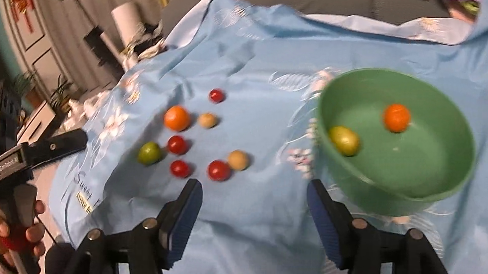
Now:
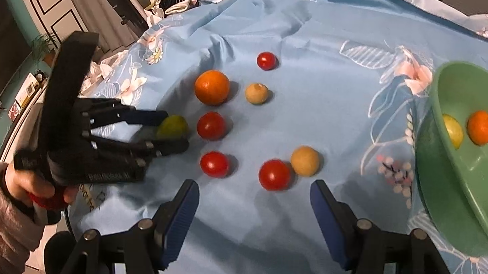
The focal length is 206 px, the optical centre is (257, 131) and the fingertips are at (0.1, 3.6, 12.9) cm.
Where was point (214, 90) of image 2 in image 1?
[178, 120]
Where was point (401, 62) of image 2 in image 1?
[316, 81]
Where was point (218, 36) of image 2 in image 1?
[181, 79]
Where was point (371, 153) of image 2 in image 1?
[284, 149]
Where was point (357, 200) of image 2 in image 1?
[270, 180]
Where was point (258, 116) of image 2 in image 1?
[208, 136]
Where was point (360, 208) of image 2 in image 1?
[274, 185]
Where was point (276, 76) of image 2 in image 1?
[223, 106]
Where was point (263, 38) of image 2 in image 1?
[212, 79]
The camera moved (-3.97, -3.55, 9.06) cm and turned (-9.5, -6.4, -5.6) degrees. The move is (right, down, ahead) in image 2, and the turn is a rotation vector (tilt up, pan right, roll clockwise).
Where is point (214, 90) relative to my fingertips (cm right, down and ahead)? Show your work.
Same point in image 1: (178, 120)
Lens distortion: too large to triangulate
Depth ≈ 24.1 cm
Right of the camera ≈ -5.1 cm
Down from the camera ≈ -5.0 cm
Offset = (right, down, depth) - fingertips = (-5.1, -5.0, 24.1) - (0.1, 3.6, 12.9) = (-5.2, -8.6, 11.2) cm
If I closed now, would that point be between the fingertips? no
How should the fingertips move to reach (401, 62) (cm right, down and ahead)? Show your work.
Same point in image 1: (316, 81)
Lens distortion: too large to triangulate
Depth ≈ 20.3 cm
Right of the camera ≈ 18.3 cm
Down from the camera ≈ -8.7 cm
Offset = (right, down, depth) - fingertips = (18.3, -8.7, 20.3) - (0.1, 3.6, 12.9) = (18.2, -12.3, 7.4) cm
If I closed now, would that point be between the fingertips? no
